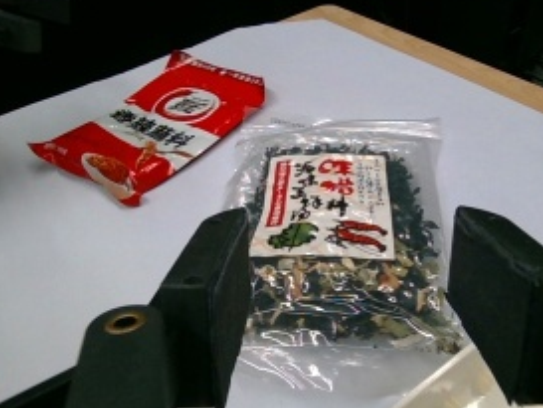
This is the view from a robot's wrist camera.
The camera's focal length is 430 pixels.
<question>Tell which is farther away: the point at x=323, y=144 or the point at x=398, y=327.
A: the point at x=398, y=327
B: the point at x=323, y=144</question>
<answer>B</answer>
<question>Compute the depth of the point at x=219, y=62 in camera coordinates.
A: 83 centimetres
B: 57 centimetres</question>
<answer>B</answer>
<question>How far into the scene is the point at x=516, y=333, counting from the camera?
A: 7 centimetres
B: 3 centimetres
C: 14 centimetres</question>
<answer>A</answer>
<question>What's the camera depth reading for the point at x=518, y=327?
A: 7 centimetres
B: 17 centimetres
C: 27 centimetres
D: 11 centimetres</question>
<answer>A</answer>
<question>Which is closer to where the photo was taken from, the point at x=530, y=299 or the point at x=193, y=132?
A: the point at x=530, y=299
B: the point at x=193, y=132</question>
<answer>A</answer>
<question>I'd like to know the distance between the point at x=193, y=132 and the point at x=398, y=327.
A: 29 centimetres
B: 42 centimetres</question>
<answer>A</answer>
